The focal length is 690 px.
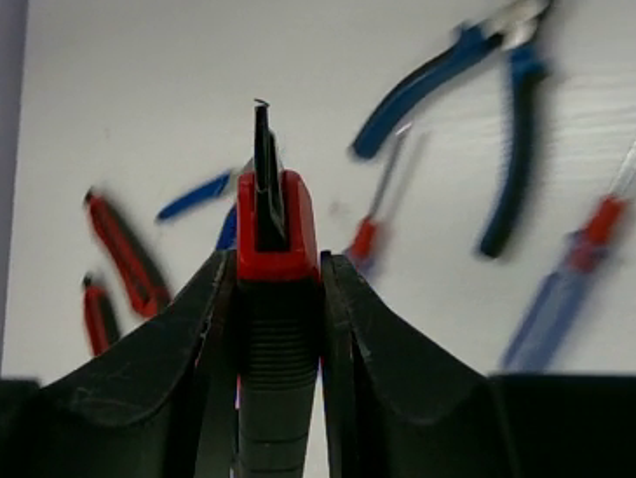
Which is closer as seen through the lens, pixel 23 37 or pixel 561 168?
pixel 561 168

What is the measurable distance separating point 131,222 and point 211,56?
6.50 inches

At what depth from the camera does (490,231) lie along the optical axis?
0.358 metres

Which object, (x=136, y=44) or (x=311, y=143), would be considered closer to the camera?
(x=311, y=143)

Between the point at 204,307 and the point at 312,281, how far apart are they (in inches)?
0.95

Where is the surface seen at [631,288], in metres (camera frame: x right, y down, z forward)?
(0.143, 0.022, 0.323)

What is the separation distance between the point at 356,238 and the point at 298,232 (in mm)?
285

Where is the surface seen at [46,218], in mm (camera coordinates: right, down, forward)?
(-283, -21, 700)

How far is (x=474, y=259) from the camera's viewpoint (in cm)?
37.7

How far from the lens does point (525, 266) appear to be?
1.171 ft

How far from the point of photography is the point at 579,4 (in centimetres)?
33.9

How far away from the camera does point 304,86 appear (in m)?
0.463

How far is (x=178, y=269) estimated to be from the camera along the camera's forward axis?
1.801 ft

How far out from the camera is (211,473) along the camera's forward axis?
0.271 feet

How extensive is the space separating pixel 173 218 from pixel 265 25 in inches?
6.86

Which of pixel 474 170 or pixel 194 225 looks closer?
pixel 474 170

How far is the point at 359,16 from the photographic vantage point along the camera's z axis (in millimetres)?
431
